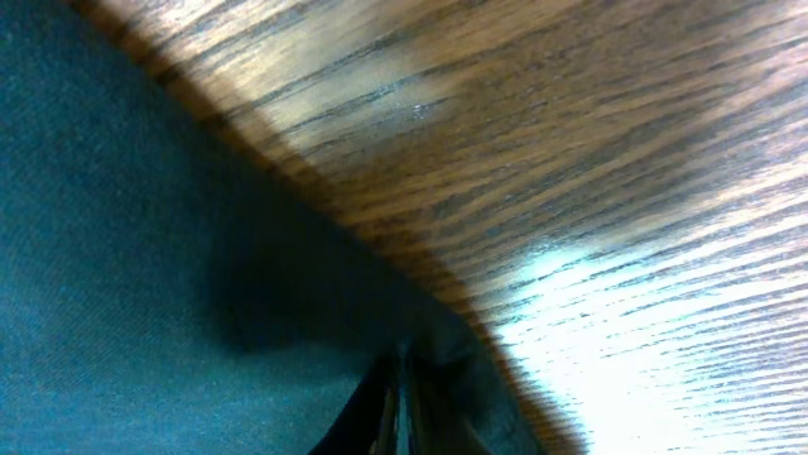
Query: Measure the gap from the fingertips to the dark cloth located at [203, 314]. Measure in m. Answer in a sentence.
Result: The dark cloth located at [203, 314] is 0.046 metres away.
